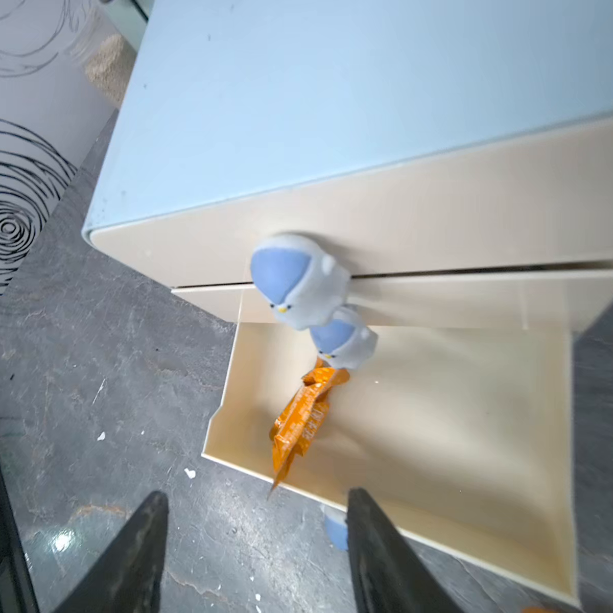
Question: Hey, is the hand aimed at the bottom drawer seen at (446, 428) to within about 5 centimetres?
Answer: no

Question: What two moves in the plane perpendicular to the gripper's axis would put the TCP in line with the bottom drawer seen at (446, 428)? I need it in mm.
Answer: right: 104 millimetres, down: 54 millimetres

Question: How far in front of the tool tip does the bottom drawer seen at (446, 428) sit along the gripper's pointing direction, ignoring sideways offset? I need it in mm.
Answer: around 80 millimetres

